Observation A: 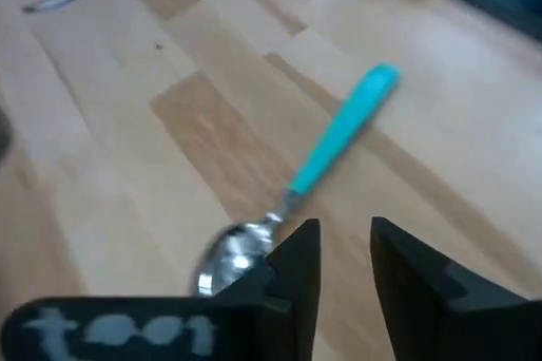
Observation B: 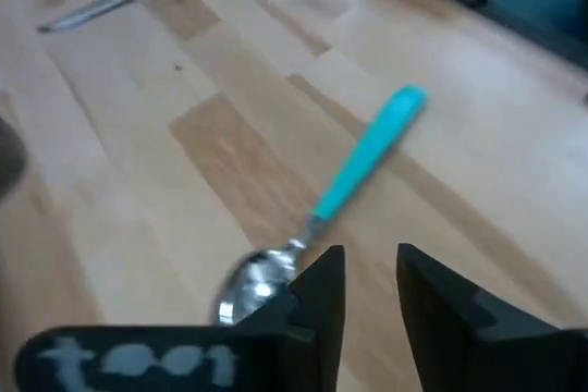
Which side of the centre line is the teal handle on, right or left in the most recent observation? Right.
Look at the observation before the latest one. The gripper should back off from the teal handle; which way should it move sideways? Left.
